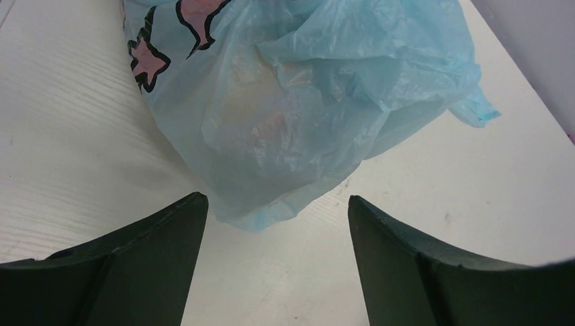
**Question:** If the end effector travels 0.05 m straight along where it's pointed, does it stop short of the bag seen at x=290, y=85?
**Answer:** No

